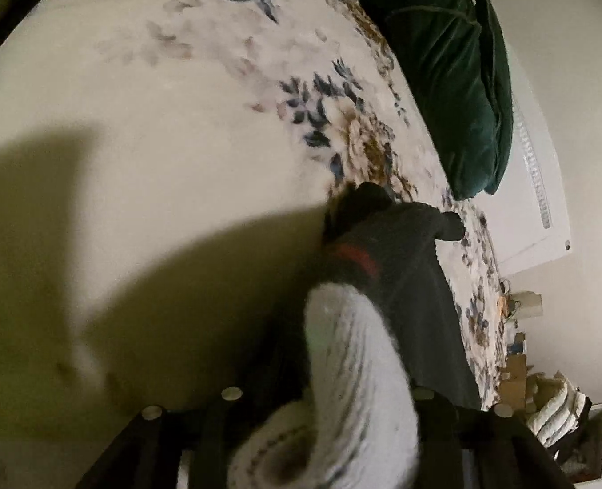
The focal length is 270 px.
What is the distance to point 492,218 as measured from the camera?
83.7cm

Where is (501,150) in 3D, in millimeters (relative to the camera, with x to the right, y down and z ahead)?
(409, -209, 429)

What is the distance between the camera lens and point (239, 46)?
113 mm

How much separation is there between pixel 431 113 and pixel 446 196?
0.536 ft

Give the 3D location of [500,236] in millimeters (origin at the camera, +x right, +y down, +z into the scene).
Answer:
(772, -49, 851)

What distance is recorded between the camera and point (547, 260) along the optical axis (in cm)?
79.8

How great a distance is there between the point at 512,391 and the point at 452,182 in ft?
4.112

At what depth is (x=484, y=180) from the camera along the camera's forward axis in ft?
1.413

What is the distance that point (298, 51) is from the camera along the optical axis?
15.8 cm

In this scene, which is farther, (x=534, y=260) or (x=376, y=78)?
(x=534, y=260)

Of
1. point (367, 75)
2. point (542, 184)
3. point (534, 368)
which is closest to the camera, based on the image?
point (367, 75)

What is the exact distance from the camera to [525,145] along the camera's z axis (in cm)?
67.4

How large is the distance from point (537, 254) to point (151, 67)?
126.7cm

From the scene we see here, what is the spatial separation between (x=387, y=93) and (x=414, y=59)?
0.734 ft

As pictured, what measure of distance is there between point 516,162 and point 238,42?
1.015 m

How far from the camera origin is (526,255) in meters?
0.833

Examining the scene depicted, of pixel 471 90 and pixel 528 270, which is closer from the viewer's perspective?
pixel 471 90

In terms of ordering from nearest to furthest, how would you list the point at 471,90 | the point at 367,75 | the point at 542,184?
the point at 367,75 → the point at 471,90 → the point at 542,184

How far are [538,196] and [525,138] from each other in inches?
8.98

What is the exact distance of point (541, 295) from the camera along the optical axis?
89.4cm

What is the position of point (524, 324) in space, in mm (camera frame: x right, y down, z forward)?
(1113, 375, 979)

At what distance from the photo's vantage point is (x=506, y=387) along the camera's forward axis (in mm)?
949

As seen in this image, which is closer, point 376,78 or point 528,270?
point 376,78
